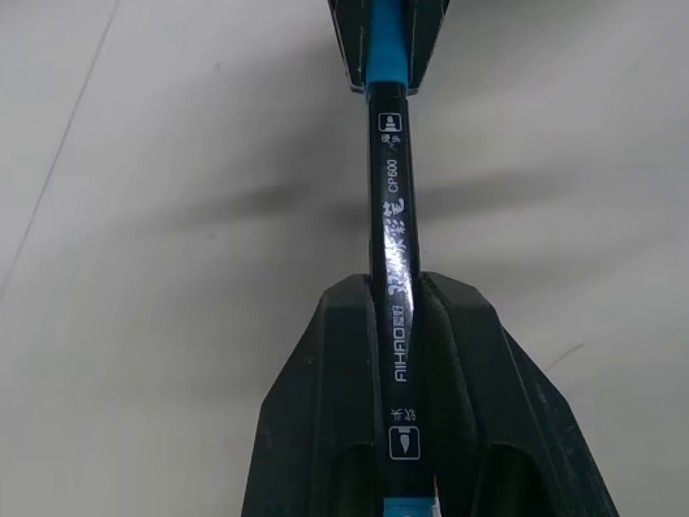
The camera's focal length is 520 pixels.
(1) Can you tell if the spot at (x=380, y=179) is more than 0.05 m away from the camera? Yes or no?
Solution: Yes
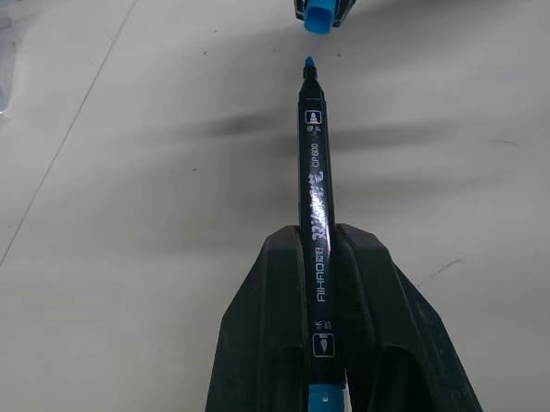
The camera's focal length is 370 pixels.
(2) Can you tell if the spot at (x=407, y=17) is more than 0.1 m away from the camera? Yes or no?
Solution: Yes
